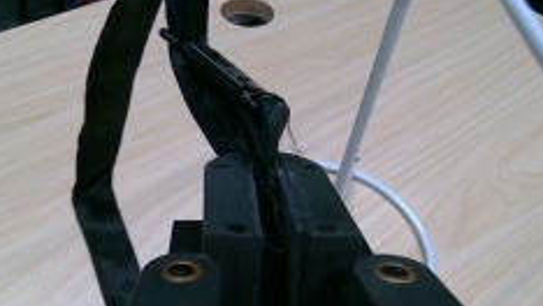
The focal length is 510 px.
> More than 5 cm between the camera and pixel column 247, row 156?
Yes.
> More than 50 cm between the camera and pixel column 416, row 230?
No.
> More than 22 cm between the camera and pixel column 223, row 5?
Yes.
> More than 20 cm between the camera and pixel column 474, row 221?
Yes.
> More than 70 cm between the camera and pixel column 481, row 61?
No.
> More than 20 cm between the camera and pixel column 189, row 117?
Yes.
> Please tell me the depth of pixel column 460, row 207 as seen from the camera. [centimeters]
That's 34.2 cm.
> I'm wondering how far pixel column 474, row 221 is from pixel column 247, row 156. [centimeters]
It comes to 26.4 cm.
